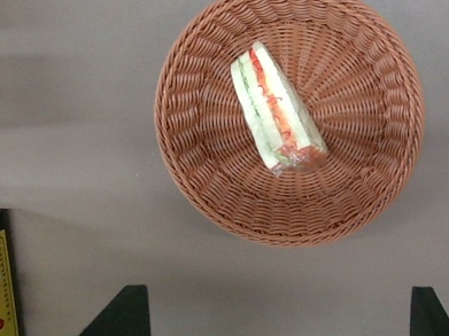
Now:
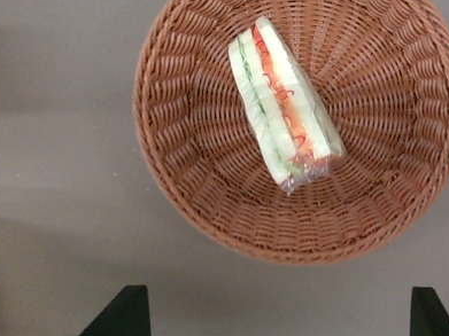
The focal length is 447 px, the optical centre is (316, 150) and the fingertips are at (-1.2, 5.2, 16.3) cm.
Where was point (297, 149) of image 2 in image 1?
[284, 142]
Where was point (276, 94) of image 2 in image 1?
[268, 101]
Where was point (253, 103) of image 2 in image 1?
[249, 108]
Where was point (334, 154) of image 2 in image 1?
[315, 146]
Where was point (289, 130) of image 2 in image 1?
[278, 127]
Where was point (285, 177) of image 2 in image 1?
[274, 163]
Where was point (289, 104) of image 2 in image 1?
[278, 108]
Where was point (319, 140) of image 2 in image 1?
[301, 134]
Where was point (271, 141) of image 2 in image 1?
[264, 136]
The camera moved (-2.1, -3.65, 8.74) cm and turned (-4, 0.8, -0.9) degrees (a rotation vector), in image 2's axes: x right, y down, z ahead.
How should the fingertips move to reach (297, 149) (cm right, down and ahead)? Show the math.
Match in image 1: (284, 142)
Lens distortion: small
Corrected for the turn = (284, 142) rotated by (4, -0.8, 0.9) degrees = (278, 110)
Disparity in y = 110 - 149 = -39 px
Pixels from centre = 110 - 150 = -40 px
Depth = (focal length × move down - pixels from centre × move ahead) / disparity = (447 × (-3.65) - (-40) × 8.74) / (-39) = (-1631.55 - (-349.6)) / (-39) = -1281.95 / (-39) = 32.9 cm
Right of the camera = (x - centre x) × depth / focal length = (297 - 316) × 32.9 / 447 = -1.4 cm
Down from the camera = (y - centre y) × depth / focal length = (149 - 150) × 32.9 / 447 = -0.1 cm
From the fingertips = (right, down, depth) - fingertips = (-1.4, -0.1, 32.9) - (-1.2, 5.2, 16.3) = (-0.2, -5.3, 16.6) cm
Between the fingers? no
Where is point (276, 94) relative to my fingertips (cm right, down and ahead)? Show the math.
Match in image 1: (268, 101)
Lens distortion: small
Corrected for the turn = (268, 101) rotated by (4, -0.8, 0.9) degrees = (262, 68)
Disparity in y = 68 - 94 = -26 px
Pixels from centre = 68 - 150 = -82 px
Depth = (focal length × move down - pixels from centre × move ahead) / disparity = (447 × (-3.65) - (-82) × 8.74) / (-26) = (-1631.55 - (-716.68)) / (-26) = -914.87 / (-26) = 35.2 cm
Right of the camera = (x - centre x) × depth / focal length = (276 - 316) × 35.2 / 447 = -3.1 cm
Down from the camera = (y - centre y) × depth / focal length = (94 - 150) × 35.2 / 447 = -4.4 cm
From the fingertips = (right, down, depth) - fingertips = (-3.1, -4.4, 35.2) - (-1.2, 5.2, 16.3) = (-1.9, -9.6, 18.9) cm
Between the fingers? no
